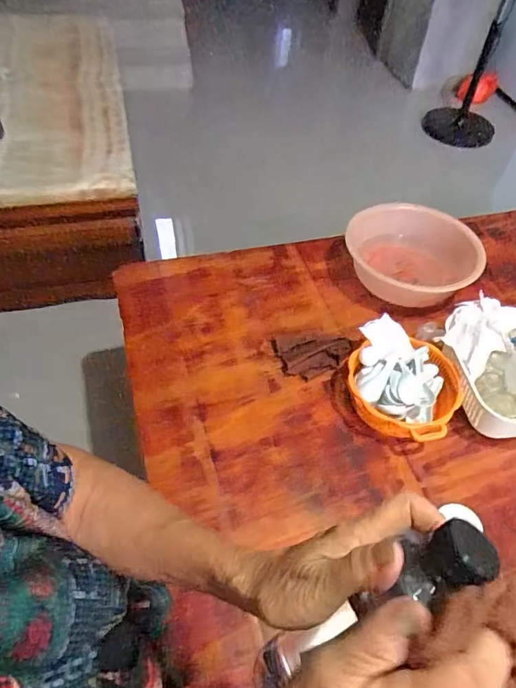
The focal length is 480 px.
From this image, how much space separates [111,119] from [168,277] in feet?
3.036

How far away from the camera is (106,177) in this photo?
1521mm

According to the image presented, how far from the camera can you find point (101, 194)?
5.055 feet

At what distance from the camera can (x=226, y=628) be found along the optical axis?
27.04 inches

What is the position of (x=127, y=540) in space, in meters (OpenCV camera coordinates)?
(-0.092, 0.140, 0.336)

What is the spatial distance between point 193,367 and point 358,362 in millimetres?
342

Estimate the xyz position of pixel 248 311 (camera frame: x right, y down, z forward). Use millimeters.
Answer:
(-20, -74, 1117)

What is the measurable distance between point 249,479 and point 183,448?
137 millimetres

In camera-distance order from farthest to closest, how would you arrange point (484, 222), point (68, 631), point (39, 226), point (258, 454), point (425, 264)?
point (39, 226) → point (484, 222) → point (425, 264) → point (258, 454) → point (68, 631)

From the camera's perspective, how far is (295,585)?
25.2 cm

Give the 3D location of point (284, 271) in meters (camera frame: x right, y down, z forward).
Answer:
(0.068, -0.181, 1.219)

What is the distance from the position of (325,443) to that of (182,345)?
1.236ft

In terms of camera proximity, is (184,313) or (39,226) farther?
(39,226)

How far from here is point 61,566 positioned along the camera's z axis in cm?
31.0

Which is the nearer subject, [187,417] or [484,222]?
[187,417]

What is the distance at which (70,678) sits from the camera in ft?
1.018

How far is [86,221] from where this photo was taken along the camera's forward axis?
63.02 inches

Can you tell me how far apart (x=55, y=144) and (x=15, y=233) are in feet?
1.104

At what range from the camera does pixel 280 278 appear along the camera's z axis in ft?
3.947

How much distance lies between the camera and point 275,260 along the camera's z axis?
4.061ft

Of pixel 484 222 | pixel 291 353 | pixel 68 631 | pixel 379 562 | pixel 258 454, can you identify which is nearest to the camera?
pixel 379 562

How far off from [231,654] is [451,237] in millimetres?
1027
